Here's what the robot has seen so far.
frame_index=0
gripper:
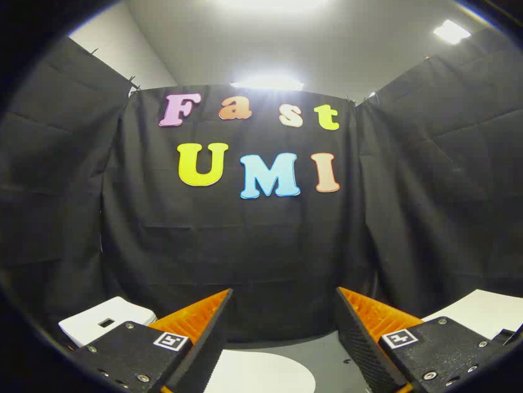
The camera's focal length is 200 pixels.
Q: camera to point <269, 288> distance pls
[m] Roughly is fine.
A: 1.1
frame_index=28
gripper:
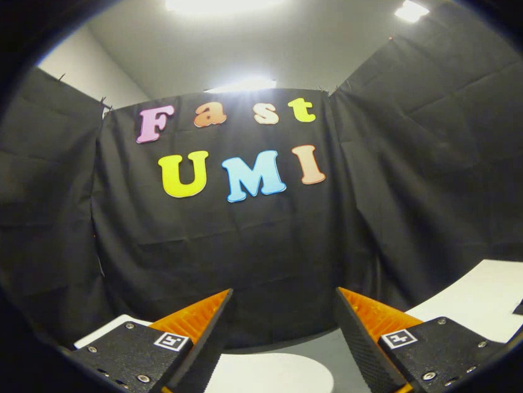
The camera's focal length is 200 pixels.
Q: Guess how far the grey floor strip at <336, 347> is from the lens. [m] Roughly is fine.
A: 0.9
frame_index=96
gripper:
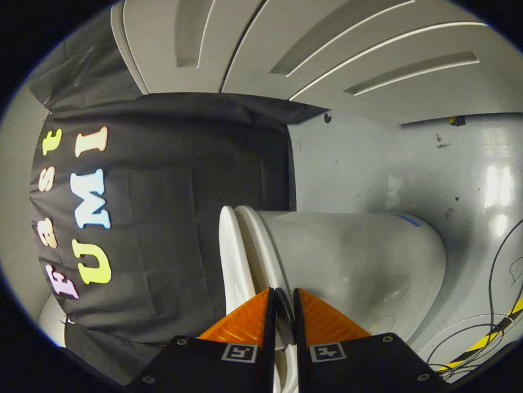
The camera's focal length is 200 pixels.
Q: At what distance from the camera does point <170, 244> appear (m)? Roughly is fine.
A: 0.9
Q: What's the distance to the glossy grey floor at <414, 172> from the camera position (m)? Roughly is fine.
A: 0.3
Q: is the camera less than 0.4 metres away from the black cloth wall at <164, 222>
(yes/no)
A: no
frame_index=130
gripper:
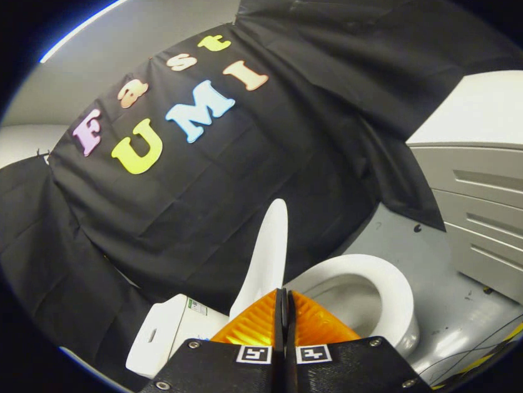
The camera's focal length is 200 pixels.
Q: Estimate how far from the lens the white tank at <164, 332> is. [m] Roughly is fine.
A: 0.3
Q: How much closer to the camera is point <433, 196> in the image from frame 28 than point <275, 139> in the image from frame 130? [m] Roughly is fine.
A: 0.5
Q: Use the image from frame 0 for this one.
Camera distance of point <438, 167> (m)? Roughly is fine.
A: 0.7
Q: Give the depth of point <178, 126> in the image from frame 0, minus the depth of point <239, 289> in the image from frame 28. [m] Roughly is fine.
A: 0.2
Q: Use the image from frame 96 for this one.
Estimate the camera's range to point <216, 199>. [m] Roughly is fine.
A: 1.0
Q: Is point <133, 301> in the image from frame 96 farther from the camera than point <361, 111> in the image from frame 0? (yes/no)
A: no
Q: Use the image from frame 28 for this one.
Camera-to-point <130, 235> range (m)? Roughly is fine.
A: 1.0
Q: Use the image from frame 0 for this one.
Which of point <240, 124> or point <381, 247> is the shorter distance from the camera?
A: point <381, 247>
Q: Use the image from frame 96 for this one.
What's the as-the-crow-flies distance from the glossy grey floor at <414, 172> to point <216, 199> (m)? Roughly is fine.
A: 0.8
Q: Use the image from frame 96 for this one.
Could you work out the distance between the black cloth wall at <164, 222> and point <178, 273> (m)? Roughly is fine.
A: 0.3
